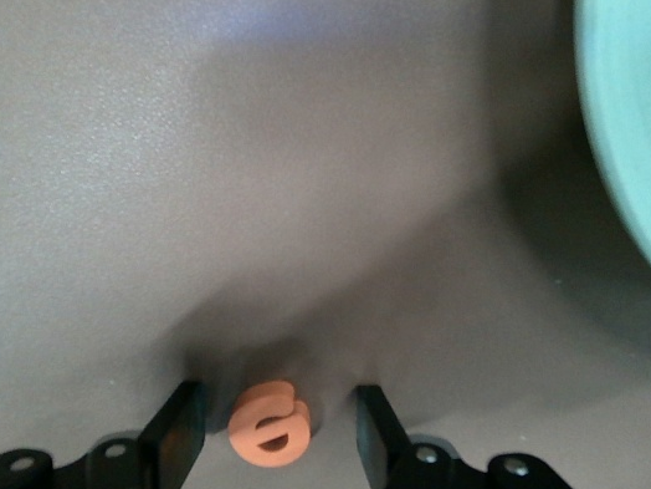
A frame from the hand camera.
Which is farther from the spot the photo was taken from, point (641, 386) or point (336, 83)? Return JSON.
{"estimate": "point (641, 386)"}
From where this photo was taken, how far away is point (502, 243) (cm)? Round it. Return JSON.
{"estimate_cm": 14}
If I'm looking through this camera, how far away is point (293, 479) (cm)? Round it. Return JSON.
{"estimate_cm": 16}
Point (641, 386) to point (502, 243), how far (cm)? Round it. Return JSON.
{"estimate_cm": 7}
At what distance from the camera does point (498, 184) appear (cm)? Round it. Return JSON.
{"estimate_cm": 13}
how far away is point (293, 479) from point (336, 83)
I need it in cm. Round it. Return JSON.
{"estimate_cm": 13}
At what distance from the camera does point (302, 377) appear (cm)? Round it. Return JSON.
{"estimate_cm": 15}
